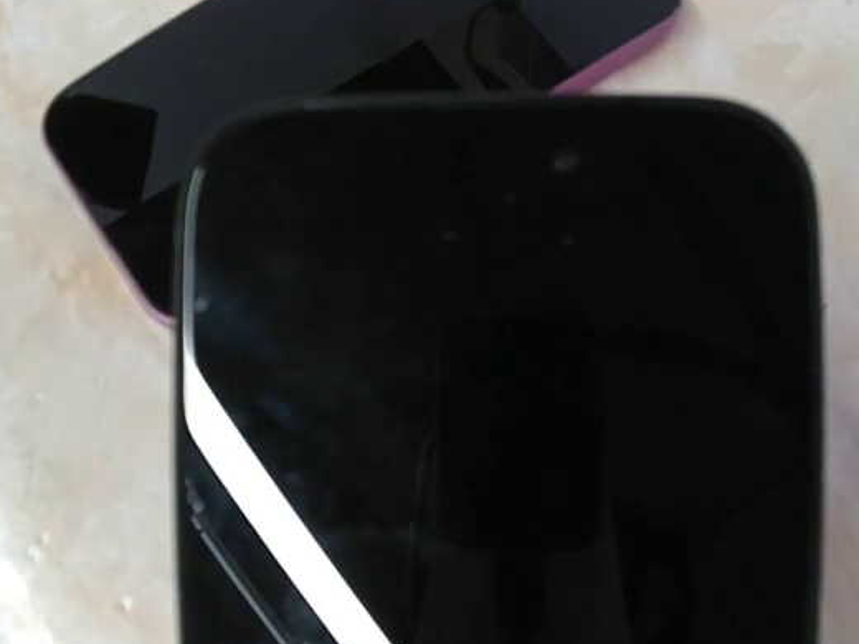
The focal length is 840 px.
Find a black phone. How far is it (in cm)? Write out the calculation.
Location: (501, 344)
Edges: (177, 435), (820, 435)
Apparent span = 820 - 177 = 643 px
Physical span ≈ 7.0 cm
Distance from the camera = focal length × physical span / apparent span = 840 × 7.0 / 643 = 9.1 cm
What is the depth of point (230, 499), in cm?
8.8
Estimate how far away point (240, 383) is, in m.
0.089
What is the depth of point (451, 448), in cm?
8.7
